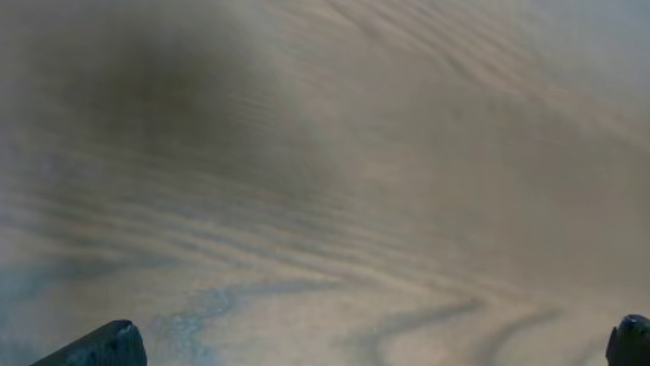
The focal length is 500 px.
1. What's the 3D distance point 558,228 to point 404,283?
16.8 cm
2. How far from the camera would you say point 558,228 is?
40.6 cm
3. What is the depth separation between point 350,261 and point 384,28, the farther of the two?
5.6 cm
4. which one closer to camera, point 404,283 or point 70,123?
point 70,123
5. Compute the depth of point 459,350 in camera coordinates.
33.6 cm
